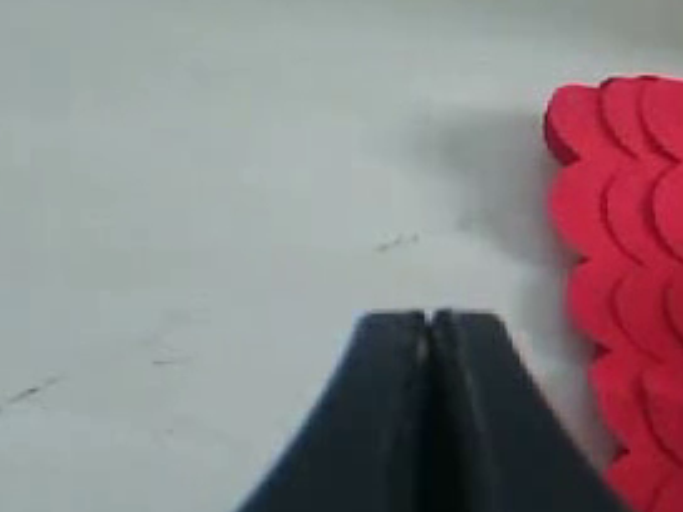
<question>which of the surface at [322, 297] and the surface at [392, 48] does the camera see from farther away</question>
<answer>The surface at [392, 48] lies farther out.</answer>
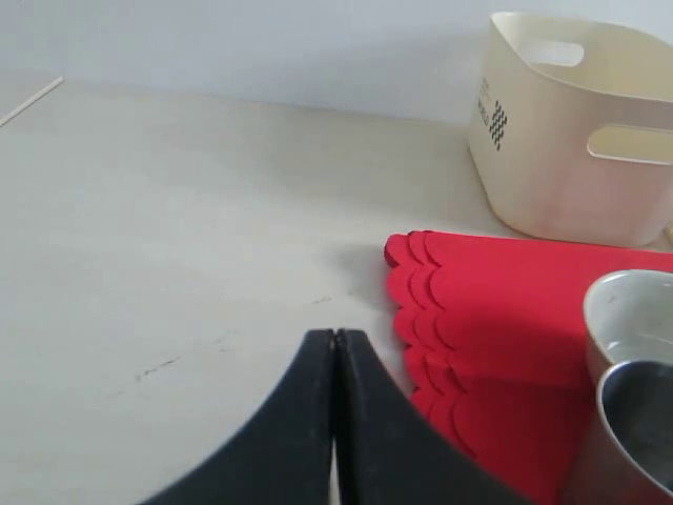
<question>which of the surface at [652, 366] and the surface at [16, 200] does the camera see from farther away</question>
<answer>The surface at [16, 200] lies farther out.</answer>
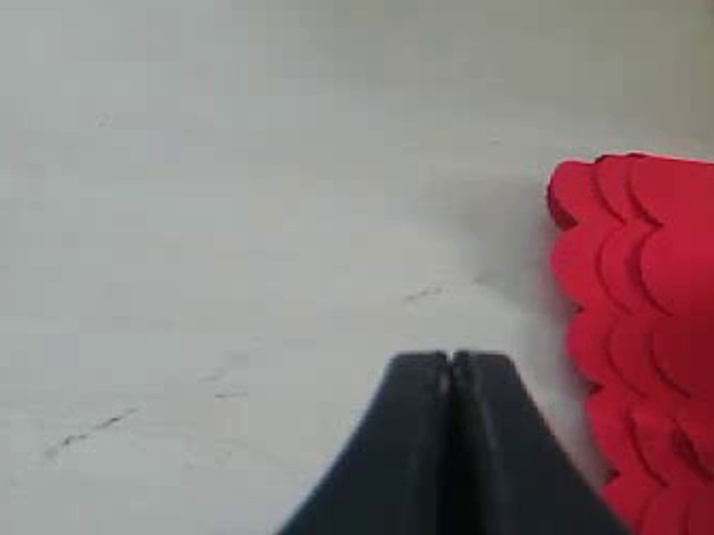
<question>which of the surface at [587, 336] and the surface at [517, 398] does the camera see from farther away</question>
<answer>The surface at [587, 336] lies farther out.</answer>
